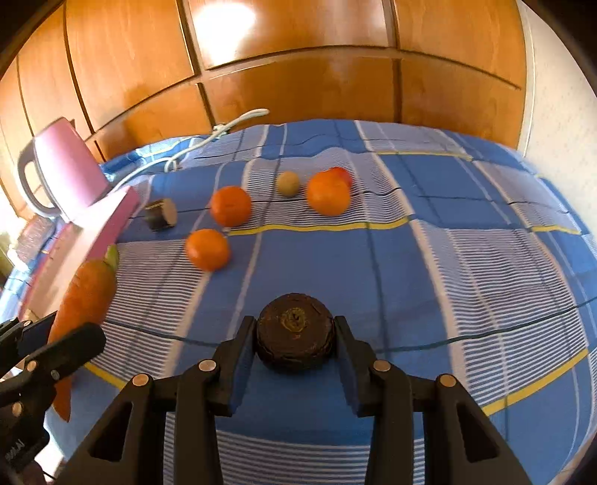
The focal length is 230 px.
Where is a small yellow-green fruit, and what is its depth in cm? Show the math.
Pixel: (287, 182)
Endpoints: (275, 184), (300, 184)
Size in the image = 300 - 275 = 25 px
True size ≈ 2.5 cm
Depth = focal length * true size / size in the image = 230 * 2.5 / 25 = 23.0 cm
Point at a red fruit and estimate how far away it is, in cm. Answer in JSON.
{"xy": [341, 173], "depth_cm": 20.1}
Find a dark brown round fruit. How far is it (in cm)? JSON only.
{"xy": [294, 334], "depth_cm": 10.3}
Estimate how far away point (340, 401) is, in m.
0.10
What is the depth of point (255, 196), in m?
0.25
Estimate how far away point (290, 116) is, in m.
0.40
